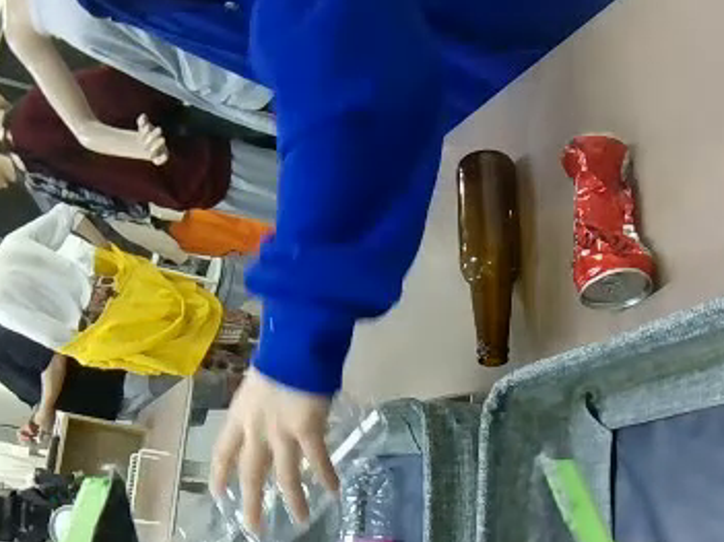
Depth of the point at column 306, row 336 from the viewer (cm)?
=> 56.7 cm
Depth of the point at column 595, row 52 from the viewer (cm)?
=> 61.5 cm
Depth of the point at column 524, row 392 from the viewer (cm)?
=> 48.7 cm
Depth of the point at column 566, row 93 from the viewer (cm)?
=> 64.5 cm
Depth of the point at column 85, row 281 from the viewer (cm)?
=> 239.4 cm
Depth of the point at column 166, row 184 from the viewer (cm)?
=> 203.9 cm
